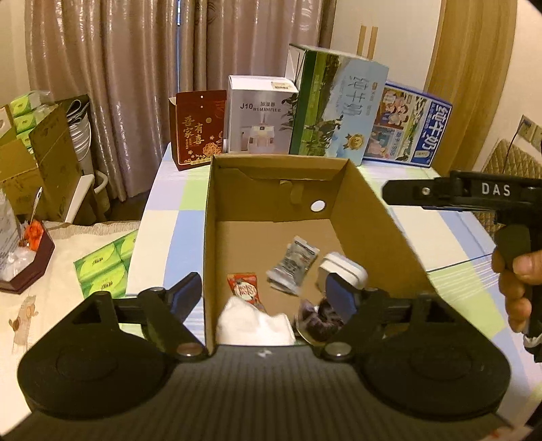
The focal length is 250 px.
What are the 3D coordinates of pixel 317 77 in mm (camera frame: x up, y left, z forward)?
(272, -104, 444)

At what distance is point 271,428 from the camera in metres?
0.036

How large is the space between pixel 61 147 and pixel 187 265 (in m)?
0.957

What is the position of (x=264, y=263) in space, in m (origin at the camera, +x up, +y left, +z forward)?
(-0.072, 0.000, 0.373)

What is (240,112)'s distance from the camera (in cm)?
47.4

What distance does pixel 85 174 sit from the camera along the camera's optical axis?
45.08 inches

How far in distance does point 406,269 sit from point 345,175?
18.9 centimetres

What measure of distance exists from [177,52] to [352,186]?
1223 millimetres

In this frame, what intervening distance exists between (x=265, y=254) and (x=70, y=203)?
3.291 feet

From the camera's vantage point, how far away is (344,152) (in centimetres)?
58.7

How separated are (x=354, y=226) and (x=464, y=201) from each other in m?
0.265

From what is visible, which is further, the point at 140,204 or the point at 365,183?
the point at 140,204

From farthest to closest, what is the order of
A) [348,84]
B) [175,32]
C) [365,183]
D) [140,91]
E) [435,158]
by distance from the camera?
1. [140,91]
2. [175,32]
3. [435,158]
4. [348,84]
5. [365,183]

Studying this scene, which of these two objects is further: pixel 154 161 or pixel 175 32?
pixel 154 161

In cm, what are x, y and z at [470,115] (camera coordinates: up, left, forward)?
(38.8, -80.2, 68.3)

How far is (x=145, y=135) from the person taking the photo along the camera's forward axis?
54.19 inches

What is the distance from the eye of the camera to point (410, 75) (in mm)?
659

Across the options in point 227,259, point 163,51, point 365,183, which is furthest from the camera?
point 163,51

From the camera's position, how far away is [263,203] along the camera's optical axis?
0.410 meters

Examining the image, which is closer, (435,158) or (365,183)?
(365,183)

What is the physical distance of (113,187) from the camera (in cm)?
145.7

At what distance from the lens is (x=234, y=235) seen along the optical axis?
40.7cm

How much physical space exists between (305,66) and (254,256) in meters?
0.362
